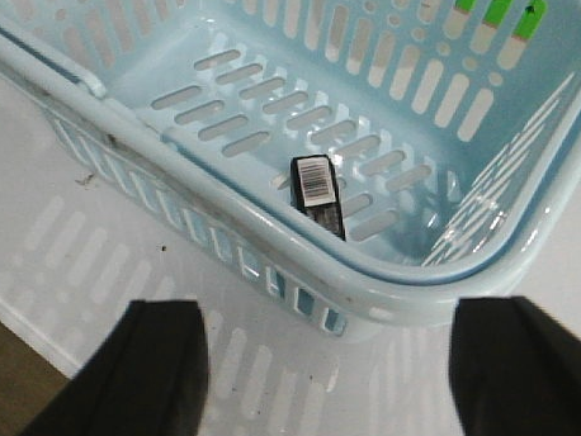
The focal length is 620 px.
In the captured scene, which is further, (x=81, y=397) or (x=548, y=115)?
(x=548, y=115)

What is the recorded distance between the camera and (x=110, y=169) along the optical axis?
38.4cm

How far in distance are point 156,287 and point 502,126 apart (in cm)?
24.3

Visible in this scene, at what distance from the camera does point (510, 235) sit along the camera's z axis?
0.230 metres

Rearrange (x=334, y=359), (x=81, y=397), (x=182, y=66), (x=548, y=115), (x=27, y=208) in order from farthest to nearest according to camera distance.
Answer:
(x=182, y=66)
(x=27, y=208)
(x=334, y=359)
(x=548, y=115)
(x=81, y=397)

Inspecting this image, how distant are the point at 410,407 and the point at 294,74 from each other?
25.4 centimetres

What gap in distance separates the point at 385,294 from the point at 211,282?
0.700ft

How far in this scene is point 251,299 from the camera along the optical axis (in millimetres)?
407

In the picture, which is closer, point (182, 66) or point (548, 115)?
point (548, 115)

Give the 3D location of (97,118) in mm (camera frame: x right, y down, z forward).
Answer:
(-74, -38, 241)

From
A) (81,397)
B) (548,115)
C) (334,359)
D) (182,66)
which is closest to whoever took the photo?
(81,397)

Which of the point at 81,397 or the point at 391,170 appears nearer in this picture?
the point at 81,397

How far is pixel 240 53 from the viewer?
0.486 metres

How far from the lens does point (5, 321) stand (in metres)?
0.396

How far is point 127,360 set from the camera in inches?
3.81

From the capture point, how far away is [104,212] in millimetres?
428

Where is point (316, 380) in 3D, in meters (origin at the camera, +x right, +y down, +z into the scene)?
(0.016, 0.099, 0.389)

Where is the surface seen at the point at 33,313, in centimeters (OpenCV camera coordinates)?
(-15.7, 5.8, 39.7)

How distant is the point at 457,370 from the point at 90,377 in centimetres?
6.0

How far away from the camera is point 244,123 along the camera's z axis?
17.98 inches

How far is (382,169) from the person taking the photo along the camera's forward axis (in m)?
0.448

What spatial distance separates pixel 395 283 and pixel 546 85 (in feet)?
0.618

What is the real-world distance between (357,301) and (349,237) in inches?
7.98
